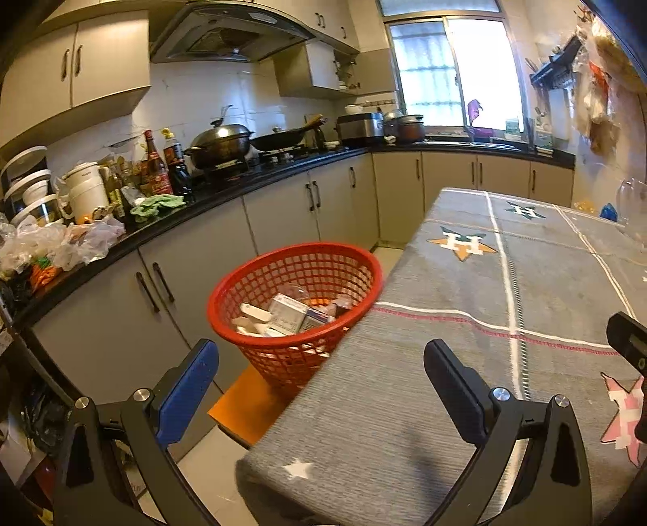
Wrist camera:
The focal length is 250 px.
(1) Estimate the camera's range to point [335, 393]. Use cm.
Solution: That's 15.5 cm.
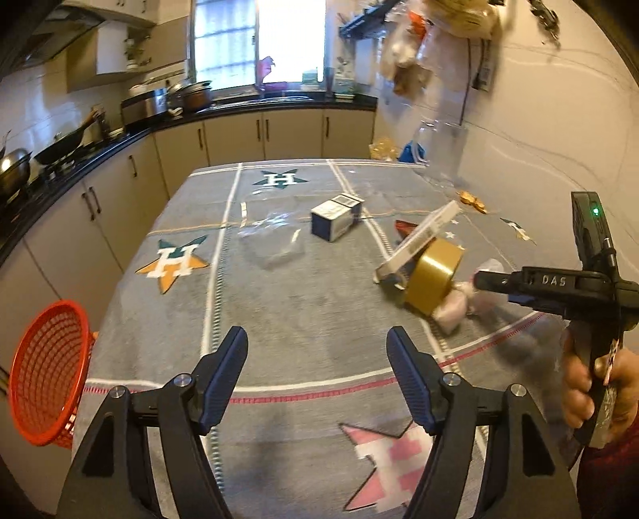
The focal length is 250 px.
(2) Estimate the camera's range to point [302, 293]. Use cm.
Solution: That's 24.6 cm.
